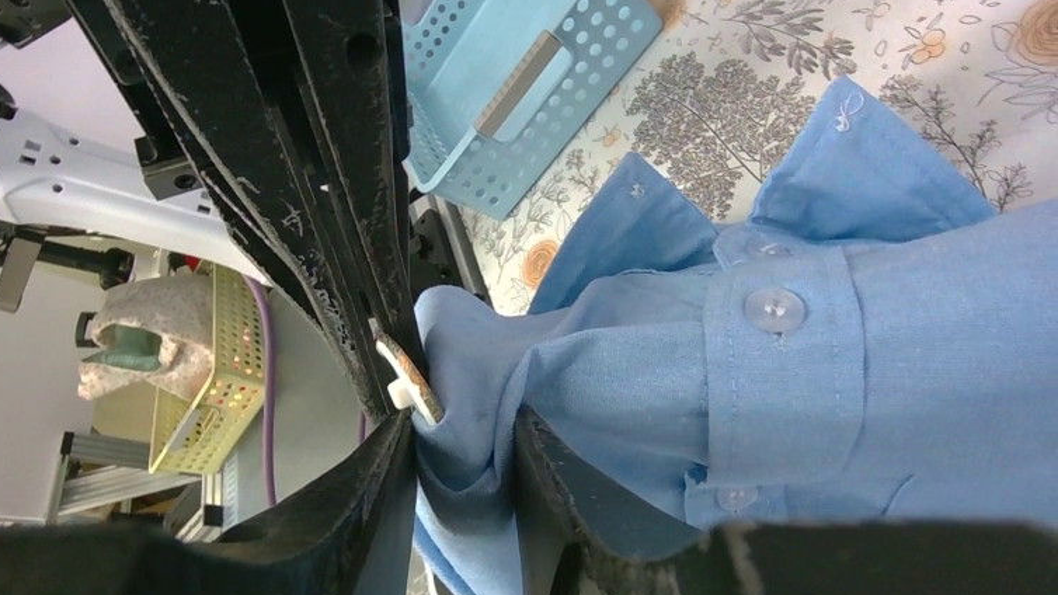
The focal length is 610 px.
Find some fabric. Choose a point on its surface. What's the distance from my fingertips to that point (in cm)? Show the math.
Where the fingertips would meet: at (465, 414), depth ≈ 14.9 cm
Fabric: at (150, 324), depth ≈ 75.4 cm
Ahead = object depth - fingertip depth = 75.4 - 14.9 = 60.5 cm
Right of the fingertips ≈ -39.7 cm
Down from the fingertips ≈ -3.7 cm
Straight-line distance = sqrt(ahead^2 + right^2 + down^2) = sqrt(60.5^2 + (-39.7)^2 + (-3.7)^2) = 72.5 cm
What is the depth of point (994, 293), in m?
0.140
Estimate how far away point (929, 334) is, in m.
0.144
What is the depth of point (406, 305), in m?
0.142
